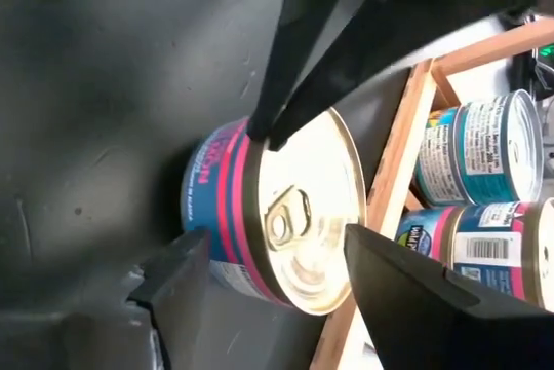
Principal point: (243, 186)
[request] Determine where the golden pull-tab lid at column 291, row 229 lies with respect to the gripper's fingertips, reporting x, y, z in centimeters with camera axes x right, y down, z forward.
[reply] (0.9, -0.1, 1.9)
